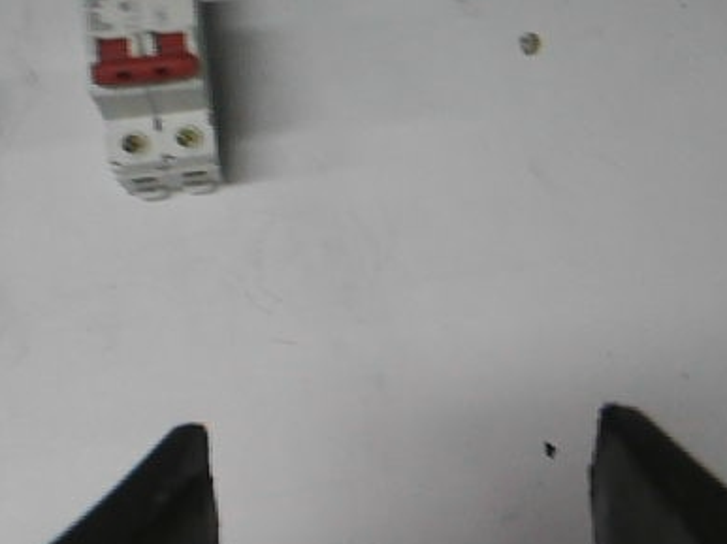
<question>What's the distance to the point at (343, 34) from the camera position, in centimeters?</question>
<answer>37.7 centimeters.</answer>
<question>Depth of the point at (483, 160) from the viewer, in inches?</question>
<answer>14.6 inches.</answer>
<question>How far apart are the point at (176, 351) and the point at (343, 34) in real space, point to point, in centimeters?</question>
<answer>14.4 centimeters.</answer>
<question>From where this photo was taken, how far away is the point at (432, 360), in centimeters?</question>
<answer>35.1 centimeters.</answer>
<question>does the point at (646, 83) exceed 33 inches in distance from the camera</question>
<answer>No.</answer>
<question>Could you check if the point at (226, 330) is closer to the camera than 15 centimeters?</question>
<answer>No.</answer>
